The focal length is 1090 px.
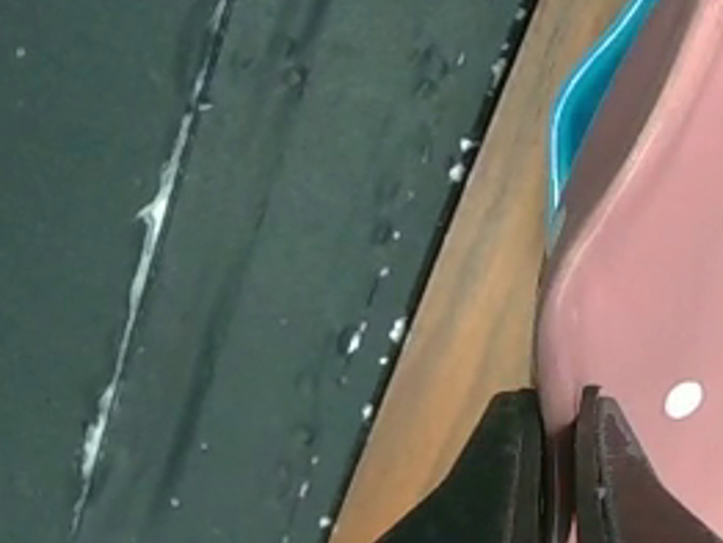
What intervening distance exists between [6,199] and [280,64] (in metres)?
0.07

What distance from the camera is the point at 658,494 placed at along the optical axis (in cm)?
10.0

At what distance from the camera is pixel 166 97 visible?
25.2 centimetres

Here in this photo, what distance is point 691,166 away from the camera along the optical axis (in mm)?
135

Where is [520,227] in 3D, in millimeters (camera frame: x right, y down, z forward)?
(37, -10, 249)

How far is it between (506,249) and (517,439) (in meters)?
0.14

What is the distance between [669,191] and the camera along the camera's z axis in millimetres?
135

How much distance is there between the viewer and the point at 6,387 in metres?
0.28

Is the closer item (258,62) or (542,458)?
(542,458)

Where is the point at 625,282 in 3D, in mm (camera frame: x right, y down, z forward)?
(34, 1, 137)

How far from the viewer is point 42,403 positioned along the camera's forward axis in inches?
11.20

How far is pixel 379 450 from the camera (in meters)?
0.28

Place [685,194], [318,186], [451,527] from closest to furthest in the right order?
[451,527]
[685,194]
[318,186]

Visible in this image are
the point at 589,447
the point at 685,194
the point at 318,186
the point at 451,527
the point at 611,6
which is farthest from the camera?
the point at 318,186

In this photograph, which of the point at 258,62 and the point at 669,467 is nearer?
the point at 669,467

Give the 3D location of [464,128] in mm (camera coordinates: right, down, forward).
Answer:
(23, -32, 243)

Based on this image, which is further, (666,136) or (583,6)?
(583,6)

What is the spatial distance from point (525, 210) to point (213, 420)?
0.10 meters

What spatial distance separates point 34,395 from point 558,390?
18.5 centimetres

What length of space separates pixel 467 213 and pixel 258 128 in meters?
0.05

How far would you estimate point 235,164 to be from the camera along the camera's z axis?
0.26 m

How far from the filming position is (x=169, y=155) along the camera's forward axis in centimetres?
25.6
